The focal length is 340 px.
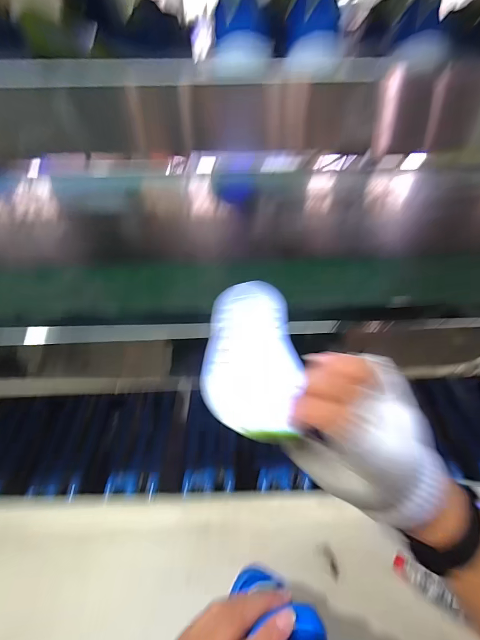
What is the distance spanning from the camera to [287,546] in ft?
1.563

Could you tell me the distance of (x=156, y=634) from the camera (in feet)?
1.382

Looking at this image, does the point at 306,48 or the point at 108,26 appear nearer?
the point at 306,48

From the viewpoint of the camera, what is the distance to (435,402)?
779mm

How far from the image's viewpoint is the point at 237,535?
0.486 meters

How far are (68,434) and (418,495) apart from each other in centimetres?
63.9

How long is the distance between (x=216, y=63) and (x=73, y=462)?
0.677 meters

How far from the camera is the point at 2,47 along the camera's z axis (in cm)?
43.0

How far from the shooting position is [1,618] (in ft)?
1.418

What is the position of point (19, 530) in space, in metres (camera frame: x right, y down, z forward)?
(-0.331, 0.316, 0.509)

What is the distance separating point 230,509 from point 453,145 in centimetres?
65.5

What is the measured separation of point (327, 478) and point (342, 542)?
28.5 cm

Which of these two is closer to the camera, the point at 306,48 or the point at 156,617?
the point at 306,48

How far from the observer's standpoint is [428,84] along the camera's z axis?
0.461 m

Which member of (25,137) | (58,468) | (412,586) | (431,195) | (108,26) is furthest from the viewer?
(58,468)

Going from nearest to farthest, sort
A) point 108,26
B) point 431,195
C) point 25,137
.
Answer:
point 25,137, point 108,26, point 431,195

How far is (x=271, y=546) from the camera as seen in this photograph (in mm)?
478

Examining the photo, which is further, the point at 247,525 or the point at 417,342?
the point at 417,342

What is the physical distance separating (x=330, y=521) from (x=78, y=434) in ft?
1.613

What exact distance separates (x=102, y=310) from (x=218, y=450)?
393mm

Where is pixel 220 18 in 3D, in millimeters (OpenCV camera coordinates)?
(-20, -300, 336)

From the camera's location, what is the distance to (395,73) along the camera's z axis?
455mm

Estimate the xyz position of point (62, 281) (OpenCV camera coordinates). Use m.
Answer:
(-0.250, -0.054, 0.477)
